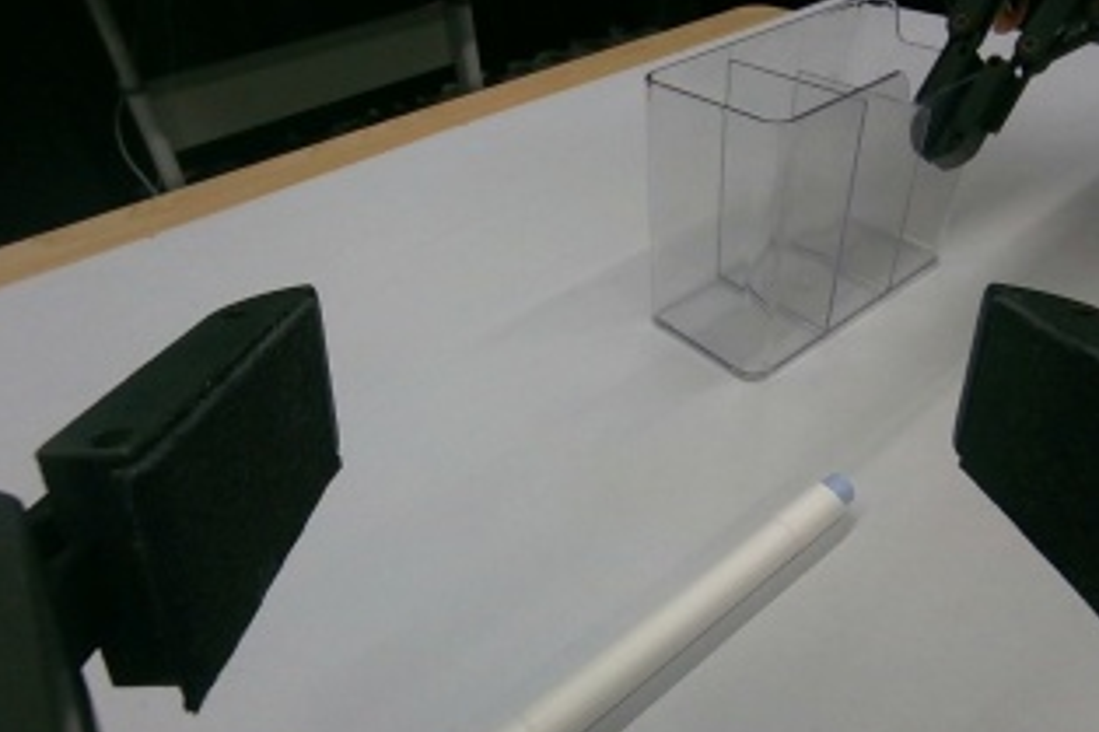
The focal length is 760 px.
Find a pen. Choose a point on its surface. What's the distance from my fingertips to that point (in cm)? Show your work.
Where the fingertips would meet: at (662, 371), depth ≈ 11.2 cm
Pen: at (677, 625), depth ≈ 20.3 cm
Forward = object depth − fingertip depth = 20.3 − 11.2 = 9.1 cm
Right of the fingertips ≈ 1.2 cm
Down from the fingertips ≈ 7.0 cm
Total distance = √(forward² + right² + down²) = √(9.1² + 1.2² + 7.0²) = 11.5 cm
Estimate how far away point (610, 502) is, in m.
0.250
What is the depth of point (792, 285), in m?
0.273
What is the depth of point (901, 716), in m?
0.189
